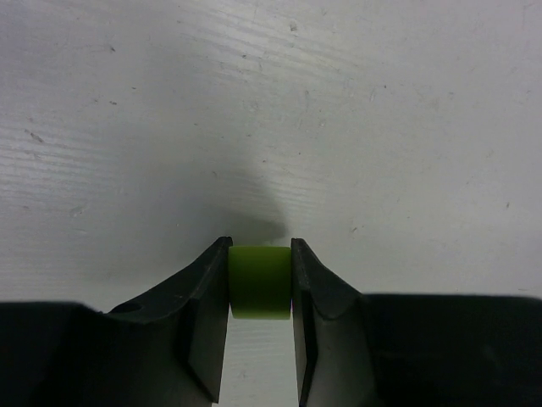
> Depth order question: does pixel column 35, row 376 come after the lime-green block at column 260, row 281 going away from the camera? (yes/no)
no
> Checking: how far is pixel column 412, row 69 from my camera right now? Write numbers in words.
fourteen centimetres
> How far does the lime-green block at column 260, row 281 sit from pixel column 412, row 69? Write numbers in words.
eleven centimetres
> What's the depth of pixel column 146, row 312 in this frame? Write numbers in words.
seven centimetres
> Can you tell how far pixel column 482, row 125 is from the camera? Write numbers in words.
seventeen centimetres
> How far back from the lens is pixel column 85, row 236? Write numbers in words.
thirteen centimetres
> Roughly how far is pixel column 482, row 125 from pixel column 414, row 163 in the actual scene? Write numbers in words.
four centimetres
